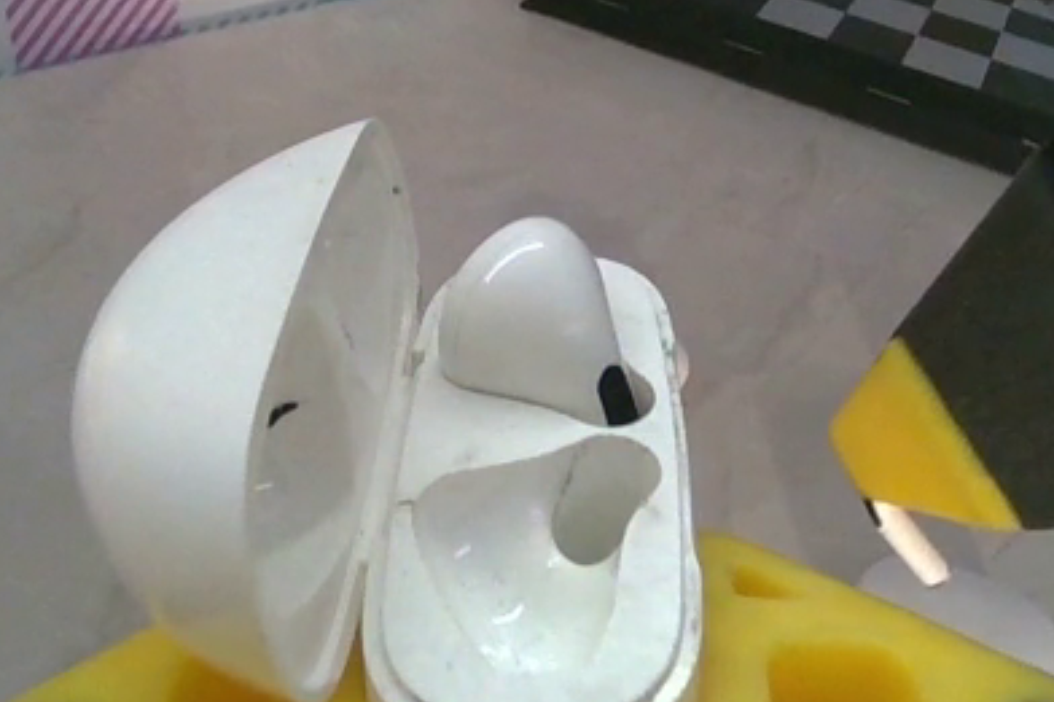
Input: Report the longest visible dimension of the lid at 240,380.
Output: 33 millimetres
